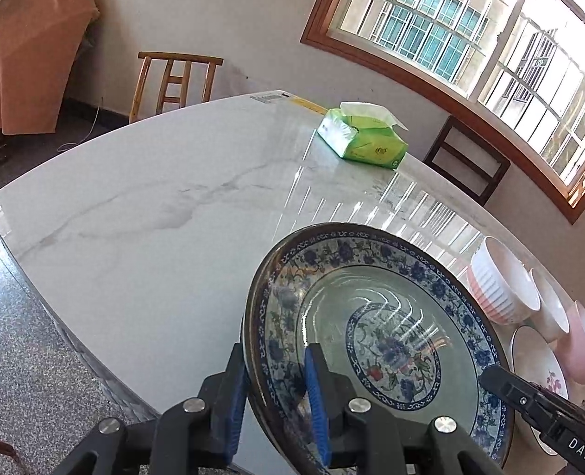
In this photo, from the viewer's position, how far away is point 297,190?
32.6cm

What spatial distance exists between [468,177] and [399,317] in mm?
1167

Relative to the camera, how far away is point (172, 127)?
1.177 ft

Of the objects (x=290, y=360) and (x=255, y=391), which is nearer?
(x=255, y=391)

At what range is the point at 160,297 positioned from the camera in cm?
17.3

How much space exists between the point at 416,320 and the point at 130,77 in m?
1.944

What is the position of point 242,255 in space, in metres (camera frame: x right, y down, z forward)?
(-0.040, 0.014, 0.225)

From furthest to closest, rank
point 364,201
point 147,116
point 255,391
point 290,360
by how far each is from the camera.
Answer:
point 147,116 > point 364,201 > point 290,360 > point 255,391

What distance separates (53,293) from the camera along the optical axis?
5.59 inches

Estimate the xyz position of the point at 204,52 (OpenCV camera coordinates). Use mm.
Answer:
(-418, -956, 1169)

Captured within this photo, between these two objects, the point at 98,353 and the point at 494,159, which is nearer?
the point at 98,353

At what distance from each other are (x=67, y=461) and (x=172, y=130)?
391 mm

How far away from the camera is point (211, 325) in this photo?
17.2 cm

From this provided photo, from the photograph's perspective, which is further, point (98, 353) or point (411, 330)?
point (411, 330)

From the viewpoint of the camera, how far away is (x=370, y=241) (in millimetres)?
200

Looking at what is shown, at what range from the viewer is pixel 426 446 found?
0.057 m

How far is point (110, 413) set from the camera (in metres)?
0.566

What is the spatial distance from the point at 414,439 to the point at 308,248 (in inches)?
4.90

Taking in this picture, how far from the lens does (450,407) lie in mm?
140

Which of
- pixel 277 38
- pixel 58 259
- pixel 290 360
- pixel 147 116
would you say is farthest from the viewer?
pixel 147 116

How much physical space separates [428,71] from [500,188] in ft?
1.973

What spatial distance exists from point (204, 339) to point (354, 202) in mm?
253

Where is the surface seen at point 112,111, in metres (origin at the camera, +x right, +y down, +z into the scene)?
(-1.215, -0.924, 1.546)
